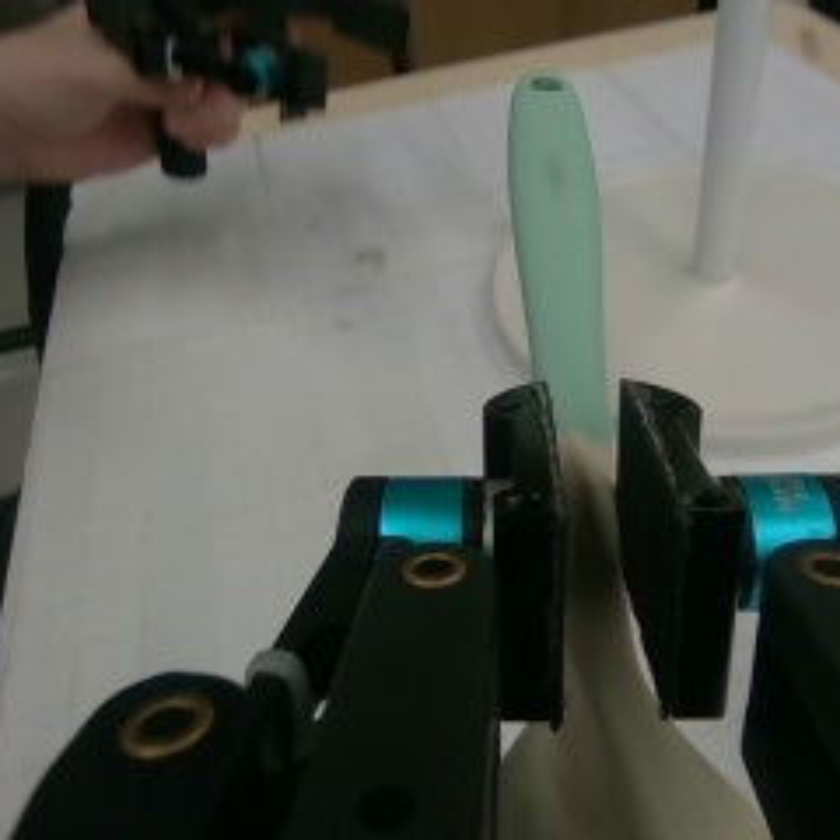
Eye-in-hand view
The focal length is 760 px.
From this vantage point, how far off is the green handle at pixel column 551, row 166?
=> 16.1 cm.
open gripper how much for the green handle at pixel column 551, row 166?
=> 1.6 cm.
